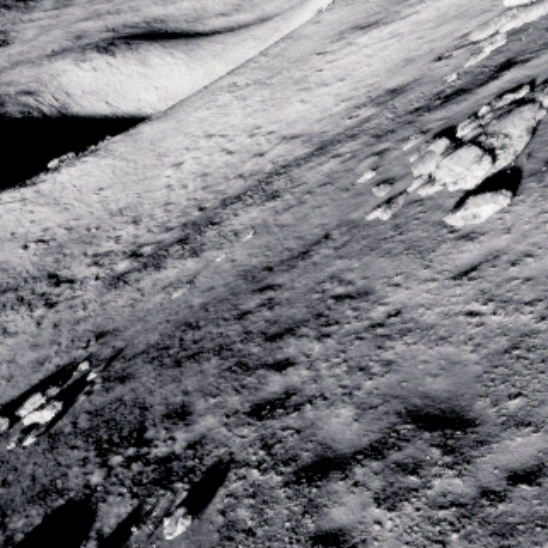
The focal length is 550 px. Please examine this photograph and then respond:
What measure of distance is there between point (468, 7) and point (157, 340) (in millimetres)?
23090

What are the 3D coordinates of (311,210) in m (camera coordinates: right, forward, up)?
(1.29, 17.32, 2.05)

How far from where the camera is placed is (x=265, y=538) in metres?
7.07

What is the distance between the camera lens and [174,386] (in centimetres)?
1237

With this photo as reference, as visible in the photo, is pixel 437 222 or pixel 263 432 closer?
pixel 263 432

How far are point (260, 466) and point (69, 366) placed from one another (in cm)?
1218

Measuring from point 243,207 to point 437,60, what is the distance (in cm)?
1060

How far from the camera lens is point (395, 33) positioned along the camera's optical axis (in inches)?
1234

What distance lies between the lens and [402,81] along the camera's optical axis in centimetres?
2370

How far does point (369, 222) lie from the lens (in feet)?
43.8

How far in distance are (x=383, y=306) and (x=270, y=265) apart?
6084 mm

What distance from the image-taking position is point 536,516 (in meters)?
5.08

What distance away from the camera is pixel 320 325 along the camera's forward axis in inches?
418

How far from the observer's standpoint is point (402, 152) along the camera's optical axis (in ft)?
53.6

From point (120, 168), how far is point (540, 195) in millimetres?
37854

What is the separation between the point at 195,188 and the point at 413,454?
2656 cm

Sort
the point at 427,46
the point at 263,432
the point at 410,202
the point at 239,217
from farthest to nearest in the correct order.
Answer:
the point at 427,46, the point at 239,217, the point at 410,202, the point at 263,432

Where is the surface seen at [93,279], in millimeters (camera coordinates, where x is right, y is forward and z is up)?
(-8505, 27990, -162)

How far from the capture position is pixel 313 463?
7.62 meters

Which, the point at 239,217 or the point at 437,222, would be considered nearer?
the point at 437,222

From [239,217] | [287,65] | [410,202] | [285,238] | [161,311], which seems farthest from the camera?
[287,65]

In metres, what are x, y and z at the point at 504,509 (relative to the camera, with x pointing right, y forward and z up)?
(2.35, 5.34, -2.38)
